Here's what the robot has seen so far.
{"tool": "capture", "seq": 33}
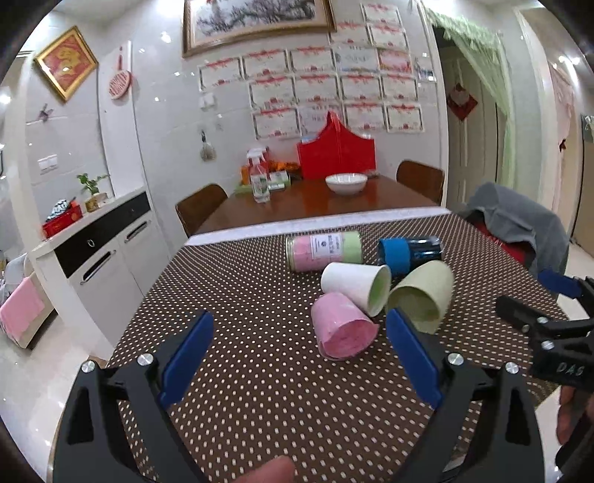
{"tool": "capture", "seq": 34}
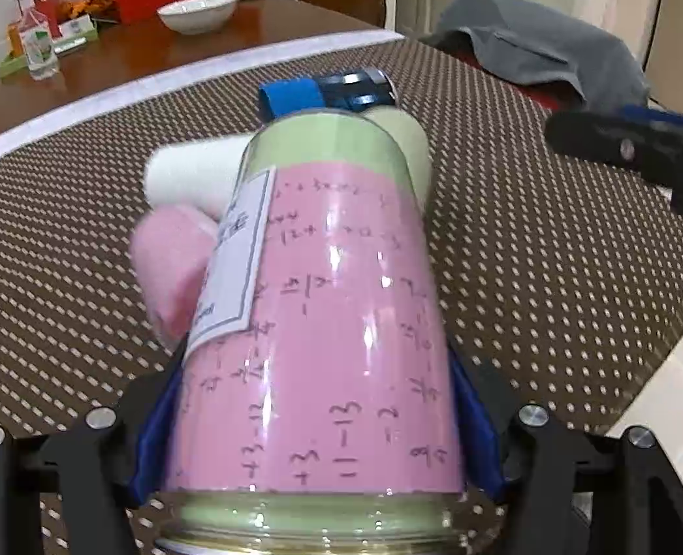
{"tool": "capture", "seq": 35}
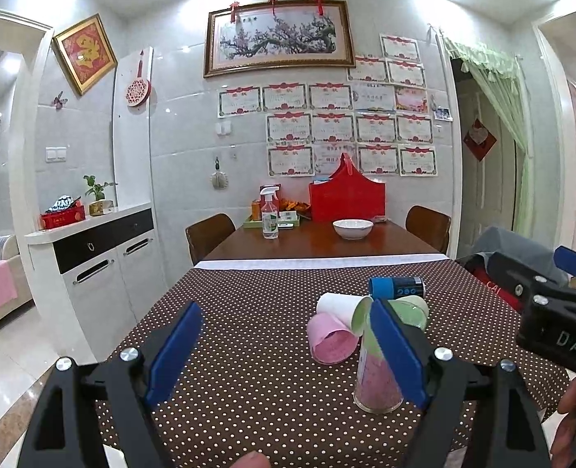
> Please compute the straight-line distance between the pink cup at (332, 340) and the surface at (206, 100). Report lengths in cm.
158.9 centimetres
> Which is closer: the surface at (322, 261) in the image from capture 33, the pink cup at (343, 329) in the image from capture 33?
The pink cup at (343, 329) in the image from capture 33 is in front.
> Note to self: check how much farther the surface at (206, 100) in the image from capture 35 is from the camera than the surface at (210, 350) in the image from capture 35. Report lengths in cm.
Depth difference is 103.0 centimetres.
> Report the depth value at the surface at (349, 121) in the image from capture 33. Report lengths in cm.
It's 121.1 centimetres away.
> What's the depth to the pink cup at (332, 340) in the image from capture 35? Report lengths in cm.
34.0 centimetres or so.
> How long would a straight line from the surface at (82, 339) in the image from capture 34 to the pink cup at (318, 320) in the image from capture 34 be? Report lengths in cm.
I get 20.4 centimetres.
